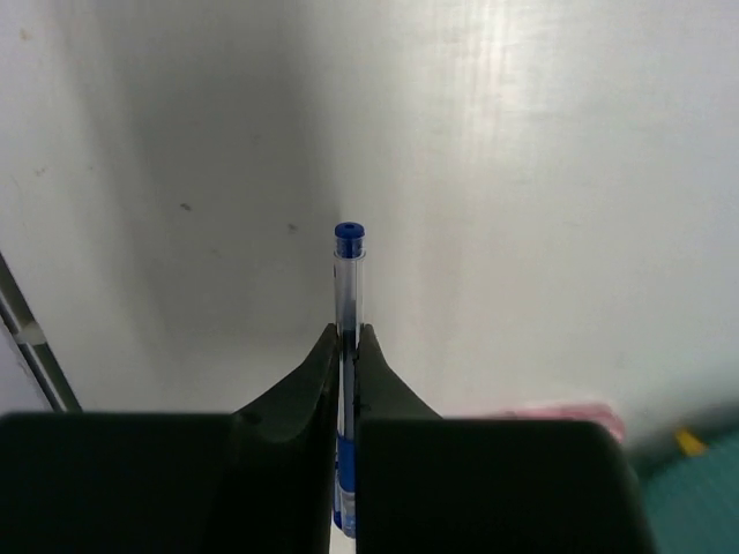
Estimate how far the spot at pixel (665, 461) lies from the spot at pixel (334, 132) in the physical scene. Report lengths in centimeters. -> 20.9 cm
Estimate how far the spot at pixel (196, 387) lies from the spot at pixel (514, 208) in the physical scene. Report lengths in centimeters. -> 14.5 cm
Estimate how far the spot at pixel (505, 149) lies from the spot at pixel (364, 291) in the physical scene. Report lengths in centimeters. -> 6.9 cm
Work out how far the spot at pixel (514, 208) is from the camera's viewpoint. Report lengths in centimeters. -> 15.5 cm
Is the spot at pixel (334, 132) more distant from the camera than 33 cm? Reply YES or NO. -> NO
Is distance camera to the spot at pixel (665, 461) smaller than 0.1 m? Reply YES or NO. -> NO
